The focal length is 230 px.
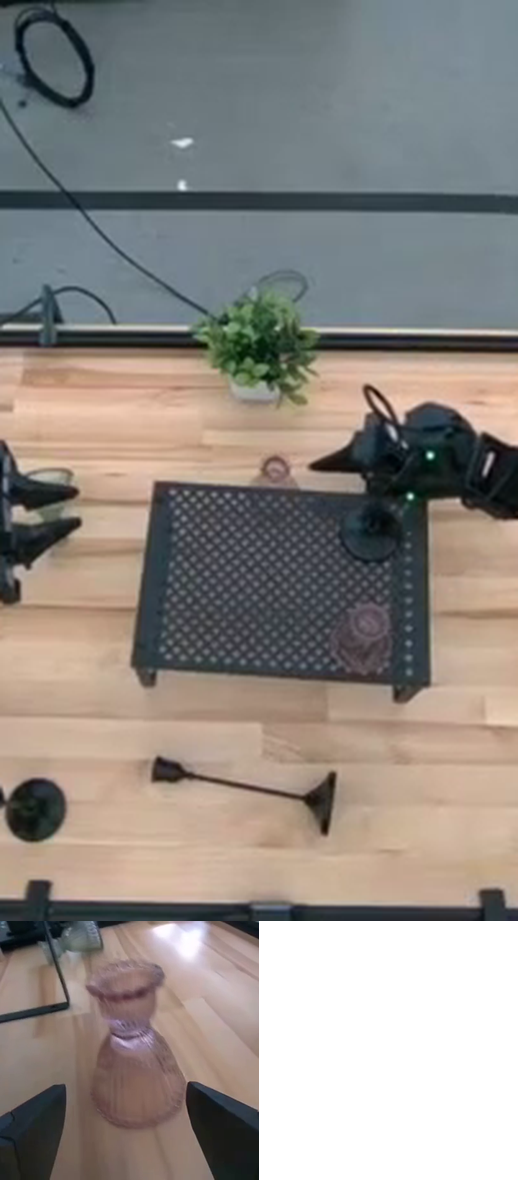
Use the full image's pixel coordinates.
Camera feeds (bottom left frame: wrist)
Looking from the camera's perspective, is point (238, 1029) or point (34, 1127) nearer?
point (34, 1127)

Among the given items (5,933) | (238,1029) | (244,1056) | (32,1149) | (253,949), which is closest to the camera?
(32,1149)

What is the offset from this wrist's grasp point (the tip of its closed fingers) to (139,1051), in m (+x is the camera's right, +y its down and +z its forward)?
(0.006, -0.019, 0.028)

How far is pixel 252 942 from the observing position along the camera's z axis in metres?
0.346

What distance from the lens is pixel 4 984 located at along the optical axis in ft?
1.141

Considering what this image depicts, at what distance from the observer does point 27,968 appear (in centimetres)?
38.4

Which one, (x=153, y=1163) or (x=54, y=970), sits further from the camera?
(x=54, y=970)

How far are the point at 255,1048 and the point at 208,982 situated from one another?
0.376ft

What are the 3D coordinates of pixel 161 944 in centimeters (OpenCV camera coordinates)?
(5.1, -17.3, 38.7)

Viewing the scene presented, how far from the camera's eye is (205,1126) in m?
0.093

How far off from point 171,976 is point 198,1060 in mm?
150

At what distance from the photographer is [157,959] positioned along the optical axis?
346mm

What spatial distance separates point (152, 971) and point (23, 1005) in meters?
0.228

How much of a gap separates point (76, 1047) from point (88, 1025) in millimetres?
34

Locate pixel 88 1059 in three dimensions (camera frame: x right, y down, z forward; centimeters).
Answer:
(-3.7, 0.8, 20.9)

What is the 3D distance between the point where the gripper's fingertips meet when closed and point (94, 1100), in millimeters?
71

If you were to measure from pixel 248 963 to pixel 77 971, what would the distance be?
0.752 feet

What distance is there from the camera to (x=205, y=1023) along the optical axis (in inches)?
9.04

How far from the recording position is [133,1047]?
0.446ft

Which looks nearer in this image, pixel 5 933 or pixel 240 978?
pixel 240 978

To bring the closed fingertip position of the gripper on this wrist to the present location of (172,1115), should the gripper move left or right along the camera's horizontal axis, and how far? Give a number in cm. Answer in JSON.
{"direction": "right", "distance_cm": 2.9}

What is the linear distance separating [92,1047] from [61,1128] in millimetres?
132

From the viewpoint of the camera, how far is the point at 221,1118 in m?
0.083

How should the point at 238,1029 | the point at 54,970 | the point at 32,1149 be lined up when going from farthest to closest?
1. the point at 54,970
2. the point at 238,1029
3. the point at 32,1149

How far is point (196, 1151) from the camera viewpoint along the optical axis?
0.143 meters

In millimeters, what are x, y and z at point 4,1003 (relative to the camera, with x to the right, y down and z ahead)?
(-170, -63, 301)

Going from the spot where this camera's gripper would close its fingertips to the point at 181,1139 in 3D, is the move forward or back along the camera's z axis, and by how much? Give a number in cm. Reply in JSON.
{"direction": "forward", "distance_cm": 4.0}
